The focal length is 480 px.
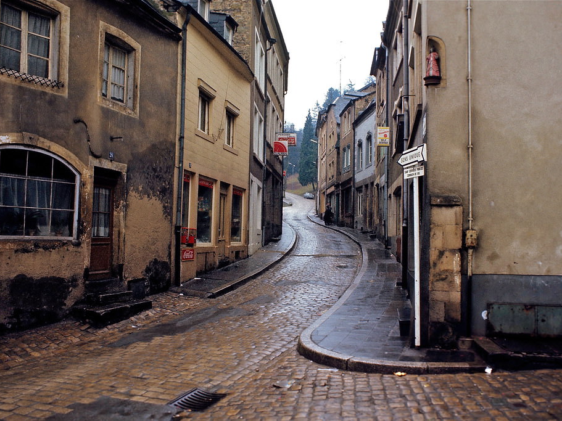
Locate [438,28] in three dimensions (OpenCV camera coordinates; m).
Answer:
(2.19, -2.52, 6.64)

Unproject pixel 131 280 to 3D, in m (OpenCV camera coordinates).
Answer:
(-3.21, 1.51, 10.40)

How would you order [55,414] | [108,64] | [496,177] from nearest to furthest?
[55,414] < [496,177] < [108,64]

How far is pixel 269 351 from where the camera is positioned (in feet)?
23.0

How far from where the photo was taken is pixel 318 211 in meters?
52.2

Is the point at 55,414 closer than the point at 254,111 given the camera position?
Yes

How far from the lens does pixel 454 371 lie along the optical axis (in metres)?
5.60

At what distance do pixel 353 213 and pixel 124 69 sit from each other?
24.5 meters

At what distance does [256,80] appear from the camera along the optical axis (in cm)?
1933

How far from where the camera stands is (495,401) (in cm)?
469

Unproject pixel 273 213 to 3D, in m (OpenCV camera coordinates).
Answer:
(-0.39, 0.16, 25.26)

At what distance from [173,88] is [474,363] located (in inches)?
371

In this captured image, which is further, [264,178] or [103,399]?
[264,178]

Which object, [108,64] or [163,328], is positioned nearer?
[163,328]

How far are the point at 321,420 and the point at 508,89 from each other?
16.3ft

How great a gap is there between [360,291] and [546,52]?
629cm

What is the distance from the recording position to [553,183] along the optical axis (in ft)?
20.9

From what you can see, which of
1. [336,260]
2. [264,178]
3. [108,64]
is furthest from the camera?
[264,178]

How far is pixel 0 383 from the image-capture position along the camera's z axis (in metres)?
5.87

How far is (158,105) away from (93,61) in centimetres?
210

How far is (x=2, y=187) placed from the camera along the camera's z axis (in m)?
8.11

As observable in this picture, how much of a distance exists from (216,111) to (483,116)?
960cm

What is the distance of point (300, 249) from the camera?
20.7 meters
